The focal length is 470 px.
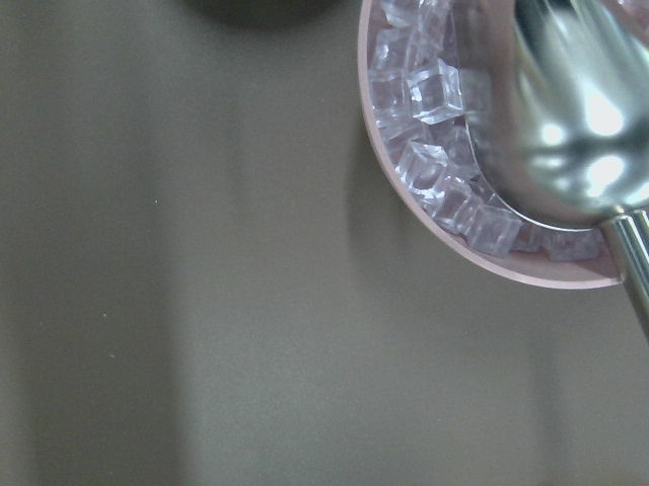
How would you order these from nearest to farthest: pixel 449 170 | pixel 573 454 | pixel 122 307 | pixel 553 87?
pixel 553 87
pixel 449 170
pixel 122 307
pixel 573 454

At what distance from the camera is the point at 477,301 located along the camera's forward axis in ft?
1.017

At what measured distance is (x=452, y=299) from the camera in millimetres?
308

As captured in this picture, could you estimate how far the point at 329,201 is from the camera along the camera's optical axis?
11.53 inches

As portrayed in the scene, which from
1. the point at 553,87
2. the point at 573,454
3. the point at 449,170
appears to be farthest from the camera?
the point at 573,454

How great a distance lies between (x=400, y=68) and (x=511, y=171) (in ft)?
0.245

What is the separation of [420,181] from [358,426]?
0.172m

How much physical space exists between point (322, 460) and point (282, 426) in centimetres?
3.6

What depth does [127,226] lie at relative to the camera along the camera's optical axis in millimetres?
280

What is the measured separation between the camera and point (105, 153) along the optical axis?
27.5 centimetres

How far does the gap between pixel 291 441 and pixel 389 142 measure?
0.200m

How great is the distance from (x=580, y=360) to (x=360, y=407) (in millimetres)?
156

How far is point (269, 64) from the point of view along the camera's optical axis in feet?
0.925

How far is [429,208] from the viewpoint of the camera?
23.1cm

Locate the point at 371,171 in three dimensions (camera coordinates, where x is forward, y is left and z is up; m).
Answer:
(0.295, -0.029, 0.044)

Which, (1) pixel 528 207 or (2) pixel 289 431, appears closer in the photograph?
(1) pixel 528 207

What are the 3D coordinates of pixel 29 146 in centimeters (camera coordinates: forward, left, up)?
(27.0, 17.1, 5.5)

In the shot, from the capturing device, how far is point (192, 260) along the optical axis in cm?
28.6

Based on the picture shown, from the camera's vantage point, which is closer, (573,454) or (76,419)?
(76,419)

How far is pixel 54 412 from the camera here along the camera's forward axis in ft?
0.931

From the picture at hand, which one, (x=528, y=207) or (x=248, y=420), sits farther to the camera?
(x=248, y=420)

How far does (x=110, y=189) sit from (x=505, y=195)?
22.0cm

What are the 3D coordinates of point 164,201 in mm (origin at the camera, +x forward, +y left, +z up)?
(281, 97, 24)
